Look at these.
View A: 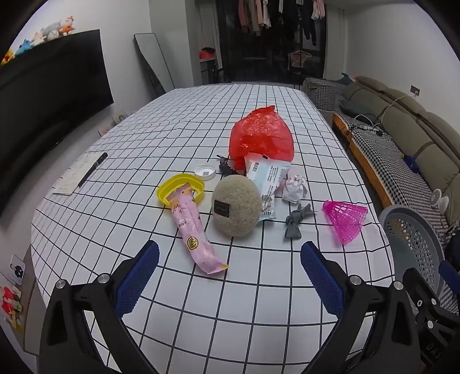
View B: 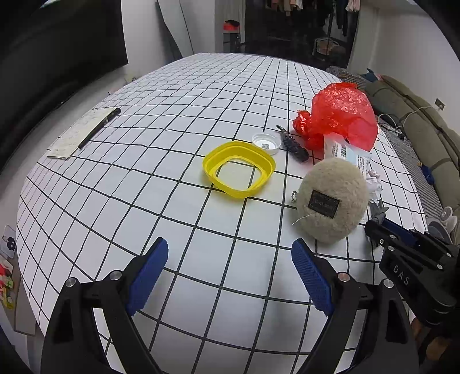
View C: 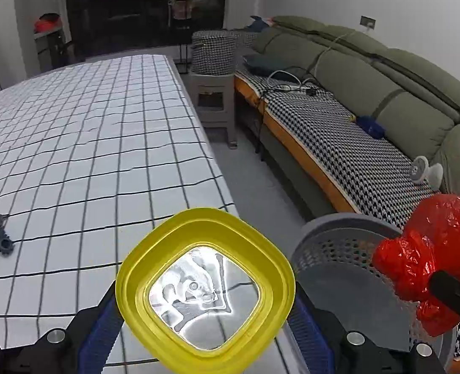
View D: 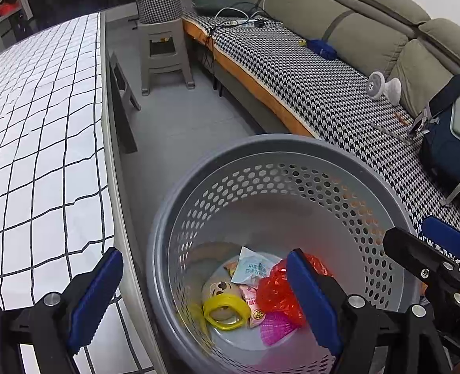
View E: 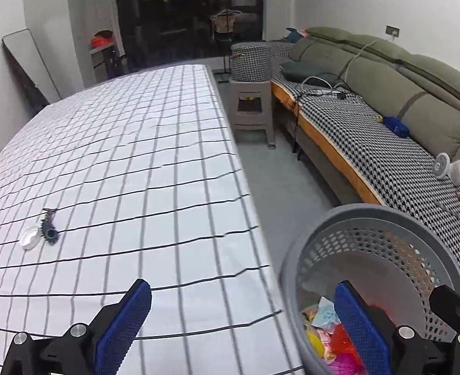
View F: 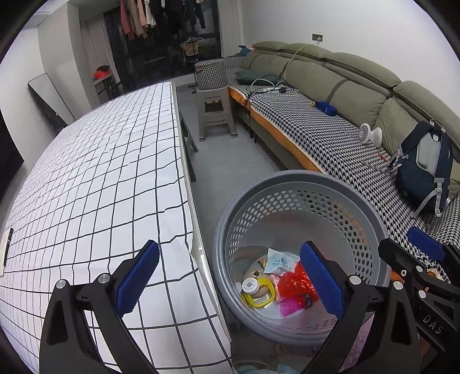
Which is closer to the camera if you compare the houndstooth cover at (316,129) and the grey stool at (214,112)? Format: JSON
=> {"value": "houndstooth cover"}
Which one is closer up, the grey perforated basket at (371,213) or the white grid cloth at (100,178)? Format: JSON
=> {"value": "grey perforated basket"}
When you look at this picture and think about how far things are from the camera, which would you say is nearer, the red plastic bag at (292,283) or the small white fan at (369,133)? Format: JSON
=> {"value": "red plastic bag"}
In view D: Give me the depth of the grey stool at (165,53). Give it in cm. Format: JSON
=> {"value_cm": 141.2}
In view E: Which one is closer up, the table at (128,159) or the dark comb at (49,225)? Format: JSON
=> {"value": "dark comb"}
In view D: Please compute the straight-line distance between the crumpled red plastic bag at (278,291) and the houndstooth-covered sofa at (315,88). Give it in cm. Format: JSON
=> {"value_cm": 75.3}
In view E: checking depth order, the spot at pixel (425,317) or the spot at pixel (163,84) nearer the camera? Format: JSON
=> {"value": "spot at pixel (425,317)"}
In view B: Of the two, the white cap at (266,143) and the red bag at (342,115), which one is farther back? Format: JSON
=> {"value": "white cap"}
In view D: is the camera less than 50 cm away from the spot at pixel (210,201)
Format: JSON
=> {"value": true}
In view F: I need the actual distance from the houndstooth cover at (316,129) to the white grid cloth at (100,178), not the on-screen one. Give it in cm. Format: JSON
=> {"value_cm": 99.3}
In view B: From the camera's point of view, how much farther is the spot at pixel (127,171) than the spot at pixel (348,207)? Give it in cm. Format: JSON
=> {"value_cm": 8.9}
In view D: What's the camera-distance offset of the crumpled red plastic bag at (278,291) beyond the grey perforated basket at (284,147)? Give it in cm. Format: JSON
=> {"value_cm": 6.1}
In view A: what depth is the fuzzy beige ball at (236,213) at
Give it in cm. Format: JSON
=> {"value_cm": 19.9}
